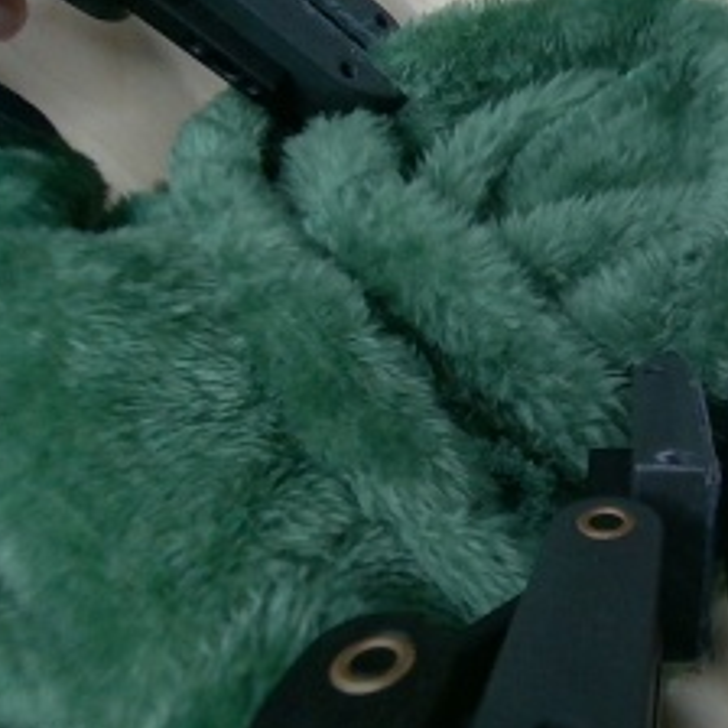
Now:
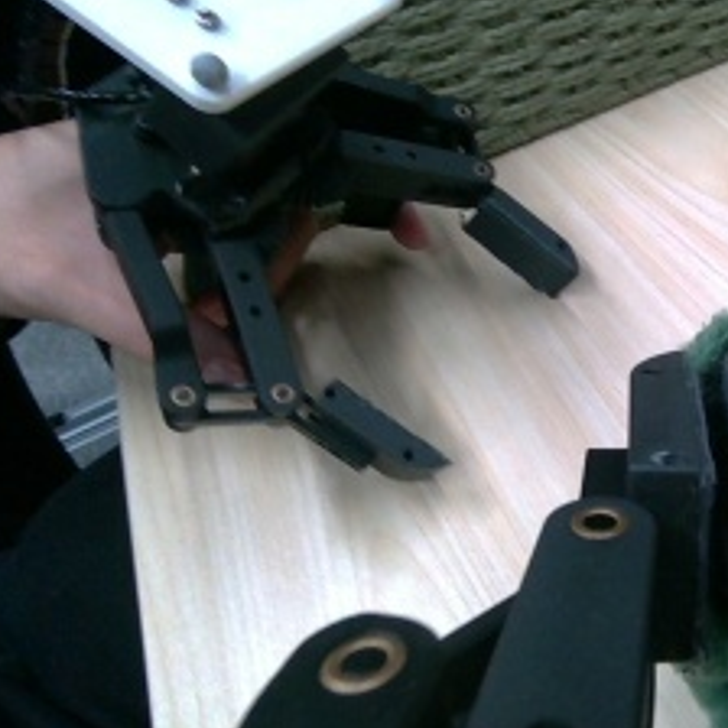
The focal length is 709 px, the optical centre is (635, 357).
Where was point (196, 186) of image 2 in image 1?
moved
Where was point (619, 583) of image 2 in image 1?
on the gripper
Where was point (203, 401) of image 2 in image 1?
moved
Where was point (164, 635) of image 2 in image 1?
out of view
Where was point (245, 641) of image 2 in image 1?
out of view
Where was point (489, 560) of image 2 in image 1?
out of view
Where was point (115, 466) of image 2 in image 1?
out of view
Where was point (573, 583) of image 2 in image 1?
on the gripper
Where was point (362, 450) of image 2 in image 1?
moved
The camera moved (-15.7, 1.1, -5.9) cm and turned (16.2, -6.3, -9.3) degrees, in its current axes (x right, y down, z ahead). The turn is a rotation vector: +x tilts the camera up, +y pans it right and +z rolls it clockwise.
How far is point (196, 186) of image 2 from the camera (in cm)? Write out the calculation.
Match in image 1: it moved, so can't triangulate
Estimated depth ~ 18.7 cm
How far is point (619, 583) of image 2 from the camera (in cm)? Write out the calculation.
Match in image 1: it moves with the camera, so can't triangulate
Estimated depth ~ 5.9 cm
